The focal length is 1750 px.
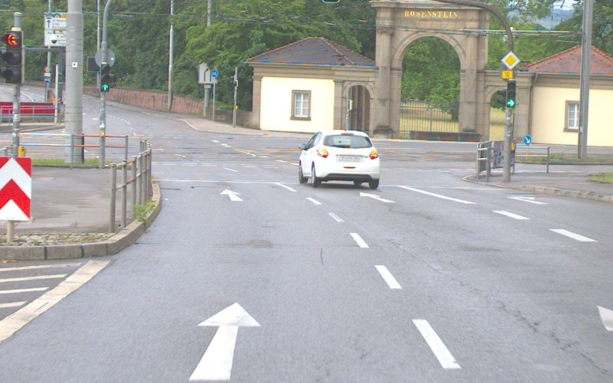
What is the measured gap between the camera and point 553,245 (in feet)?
80.9

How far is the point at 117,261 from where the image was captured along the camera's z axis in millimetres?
20581

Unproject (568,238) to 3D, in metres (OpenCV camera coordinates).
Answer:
(3.91, 0.70, 26.07)

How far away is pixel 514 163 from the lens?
5906 cm

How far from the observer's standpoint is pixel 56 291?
671 inches

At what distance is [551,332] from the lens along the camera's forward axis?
46.1ft

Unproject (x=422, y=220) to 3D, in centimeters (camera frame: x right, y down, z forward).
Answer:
(202, 50, 3032)

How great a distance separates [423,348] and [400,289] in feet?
15.8

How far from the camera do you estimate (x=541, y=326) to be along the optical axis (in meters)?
14.3

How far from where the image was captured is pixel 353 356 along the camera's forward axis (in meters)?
12.2

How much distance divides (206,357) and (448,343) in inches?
76.1

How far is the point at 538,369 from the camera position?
11.9 meters

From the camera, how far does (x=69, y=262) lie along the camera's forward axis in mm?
20382

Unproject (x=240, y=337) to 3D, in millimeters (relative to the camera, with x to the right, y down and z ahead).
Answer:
(-500, 1103, 13315)
